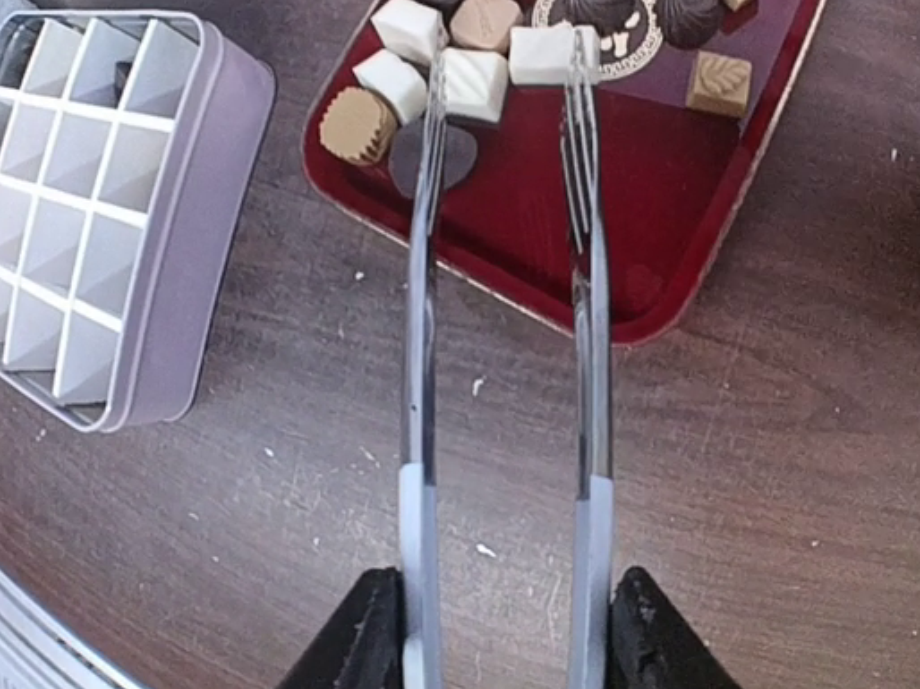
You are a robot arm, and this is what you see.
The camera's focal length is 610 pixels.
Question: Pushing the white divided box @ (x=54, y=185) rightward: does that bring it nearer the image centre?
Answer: yes

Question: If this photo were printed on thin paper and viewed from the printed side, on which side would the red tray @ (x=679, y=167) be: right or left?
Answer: right

